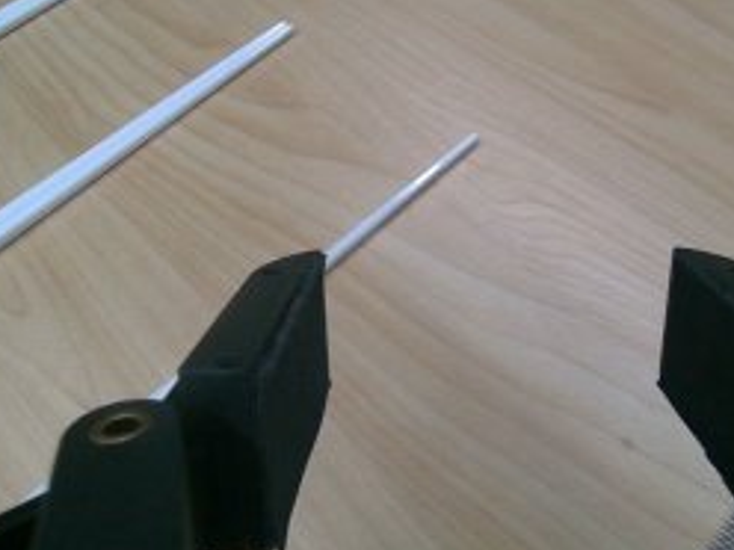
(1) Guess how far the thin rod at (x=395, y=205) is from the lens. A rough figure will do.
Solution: The camera is 24 cm from the thin rod at (x=395, y=205).
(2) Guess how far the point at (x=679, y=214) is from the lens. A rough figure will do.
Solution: The camera is 23 cm from the point at (x=679, y=214).
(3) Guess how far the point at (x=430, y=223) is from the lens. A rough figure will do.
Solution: The camera is 24 cm from the point at (x=430, y=223).
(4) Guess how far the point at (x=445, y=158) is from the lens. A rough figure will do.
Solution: The camera is 25 cm from the point at (x=445, y=158).
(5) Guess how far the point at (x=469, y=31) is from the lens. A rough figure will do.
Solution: The camera is 28 cm from the point at (x=469, y=31).
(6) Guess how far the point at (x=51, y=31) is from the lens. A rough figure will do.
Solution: The camera is 30 cm from the point at (x=51, y=31).
